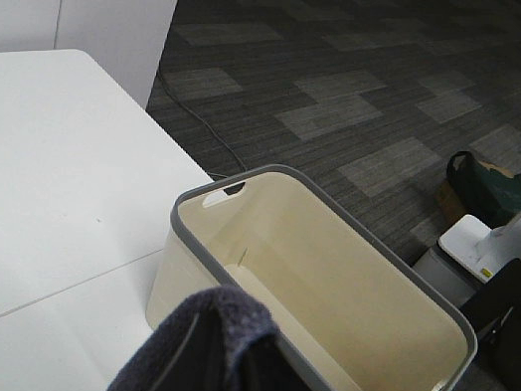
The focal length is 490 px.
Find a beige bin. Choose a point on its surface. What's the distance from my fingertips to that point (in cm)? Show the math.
Where the fingertips would meet: pixel (224, 345), depth ≈ 12.1 cm
Beige bin: pixel (376, 342), depth ≈ 70.3 cm
Forward = object depth - fingertip depth = 70.3 - 12.1 = 58.2 cm
Right of the fingertips ≈ 21.5 cm
Down from the fingertips ≈ 14.8 cm
Total distance = √(forward² + right² + down²) = √(58.2² + 21.5² + 14.8²) = 63.8 cm
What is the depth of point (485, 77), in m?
4.829
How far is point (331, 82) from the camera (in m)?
3.529
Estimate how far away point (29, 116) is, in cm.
94.2
